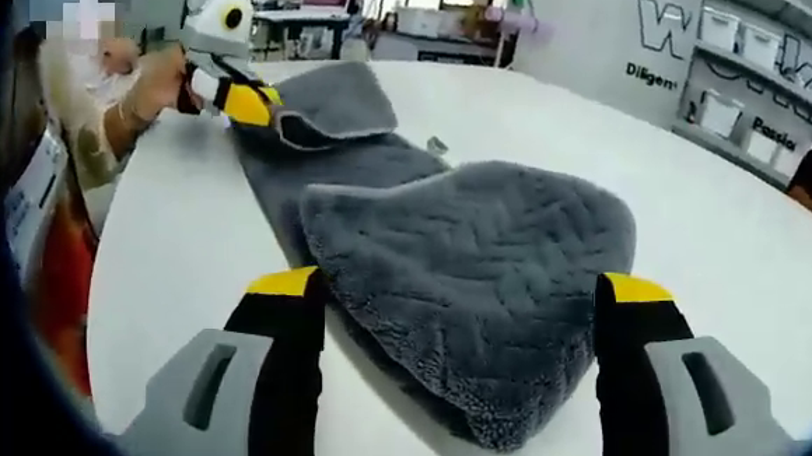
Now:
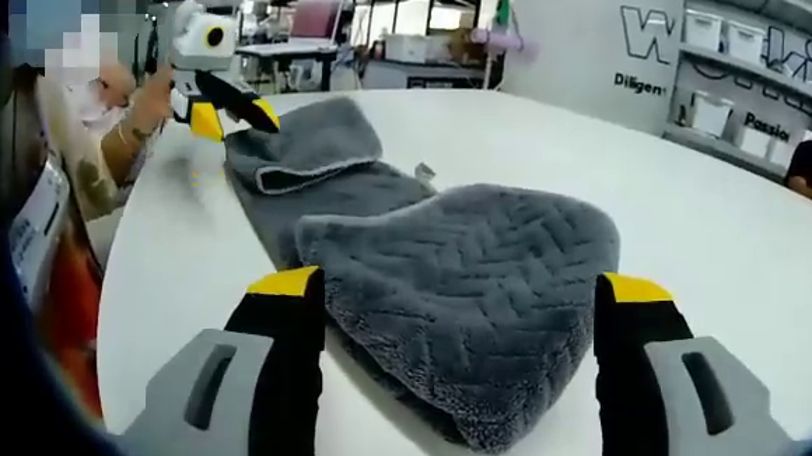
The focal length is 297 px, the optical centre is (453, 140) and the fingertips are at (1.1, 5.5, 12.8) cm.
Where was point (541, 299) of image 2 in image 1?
[560, 288]
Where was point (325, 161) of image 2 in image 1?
[335, 130]
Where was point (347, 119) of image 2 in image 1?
[359, 87]
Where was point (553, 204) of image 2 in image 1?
[572, 188]
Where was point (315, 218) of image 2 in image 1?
[322, 188]
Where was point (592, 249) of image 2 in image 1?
[610, 238]
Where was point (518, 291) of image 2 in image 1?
[535, 278]
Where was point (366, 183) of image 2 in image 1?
[377, 155]
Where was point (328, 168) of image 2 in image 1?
[338, 137]
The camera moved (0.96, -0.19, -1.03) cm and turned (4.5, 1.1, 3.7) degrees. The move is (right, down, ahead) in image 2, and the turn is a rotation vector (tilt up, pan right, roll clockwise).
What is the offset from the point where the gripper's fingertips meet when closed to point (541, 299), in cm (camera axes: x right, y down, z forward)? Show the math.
In image 1: (560, 288)
Lens distortion: too large to triangulate
Depth by eye ≈ 12.7 cm
Right of the camera ≈ 4.4 cm
Down from the camera ≈ 7.9 cm
From the fingertips = (right, down, depth) - fingertips = (4.4, 7.9, 12.7) - (1.1, 5.5, 12.8) = (3.3, 2.4, -0.1) cm
Between the fingers? no
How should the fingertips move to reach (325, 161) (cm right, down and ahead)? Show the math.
In image 1: (335, 130)
Lens distortion: small
Corrected for the turn = (335, 130) rotated by (-4.5, -1.1, -3.7) degrees = (329, 161)
Disparity in x = 329 - 325 = 4 px, too small to triangulate
Depth by eye ≈ 28.4 cm
Right of the camera ≈ -13.1 cm
Down from the camera ≈ 2.2 cm
From the fingertips = (right, down, depth) - fingertips = (-13.1, 2.2, 28.4) - (1.1, 5.5, 12.8) = (-14.2, -3.3, 15.6) cm
Between the fingers? no
